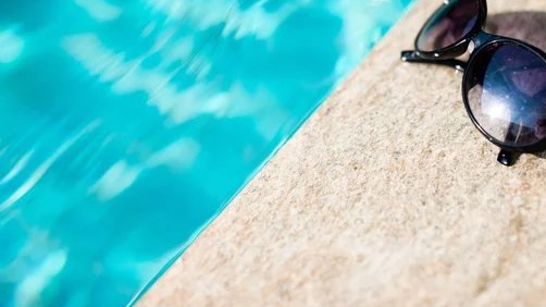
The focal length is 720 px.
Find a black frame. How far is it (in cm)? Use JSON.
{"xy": [478, 46], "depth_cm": 44.2}
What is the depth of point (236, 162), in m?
0.48
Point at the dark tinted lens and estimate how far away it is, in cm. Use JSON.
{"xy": [513, 94], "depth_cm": 42.1}
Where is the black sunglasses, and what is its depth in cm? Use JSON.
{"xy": [497, 77], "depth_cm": 43.0}
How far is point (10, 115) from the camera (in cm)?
51.5
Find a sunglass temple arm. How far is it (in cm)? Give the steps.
Location: (441, 62)
Endpoints: (401, 56), (466, 66)
Apparent size = sqrt((466 - 401)^2 + (66 - 56)^2) = 66 px
Real size ≈ 4.5 cm
Depth = focal length * real size / apparent size = 720 * 4.5 / 66 = 49.1 cm
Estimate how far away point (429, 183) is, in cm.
42.8
